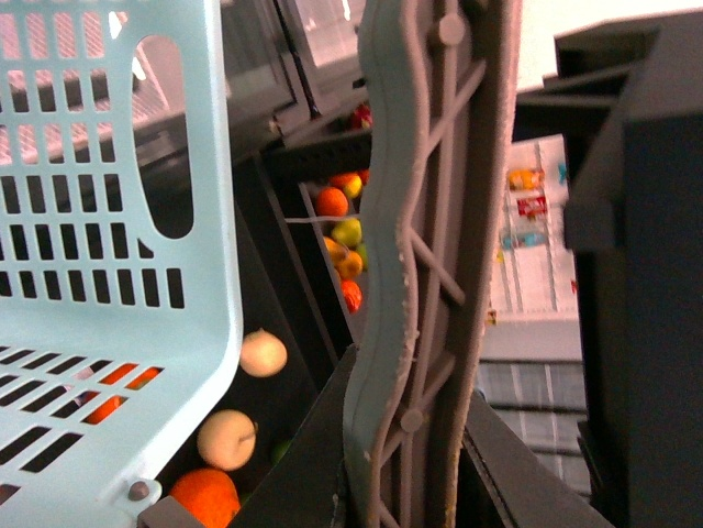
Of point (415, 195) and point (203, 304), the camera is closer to point (415, 195).
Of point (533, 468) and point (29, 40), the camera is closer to point (533, 468).
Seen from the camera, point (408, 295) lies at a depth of 2.4 inches.
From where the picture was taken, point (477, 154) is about 2.5 inches away.
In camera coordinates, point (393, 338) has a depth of 2.5 inches.
